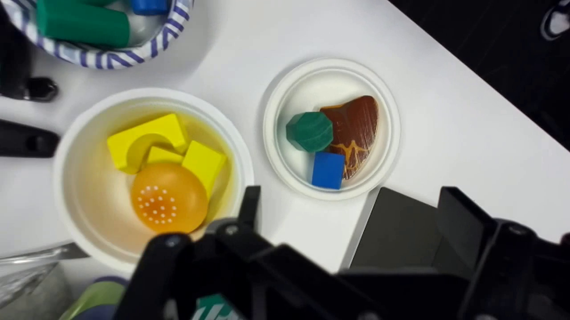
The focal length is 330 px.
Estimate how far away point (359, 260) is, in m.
0.372
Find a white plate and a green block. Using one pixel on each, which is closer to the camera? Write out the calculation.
White plate: pixel (327, 81), depth ≈ 34.2 cm
Green block: pixel (309, 126), depth ≈ 30.8 cm
Depths: 30.8 < 34.2
Closer: green block
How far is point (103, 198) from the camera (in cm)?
26.9
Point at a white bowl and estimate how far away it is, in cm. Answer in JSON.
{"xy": [109, 232], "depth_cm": 26.7}
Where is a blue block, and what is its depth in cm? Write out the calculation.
Location: (327, 168)
Edges: (325, 187), (330, 153)
Apparent size = √((330 - 325)² + (187 - 153)²) = 34 px
Real size ≈ 3.7 cm
Distance = focal length · real size / apparent size = 330 · 3.7 / 34 = 35.9 cm
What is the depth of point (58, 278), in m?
0.302
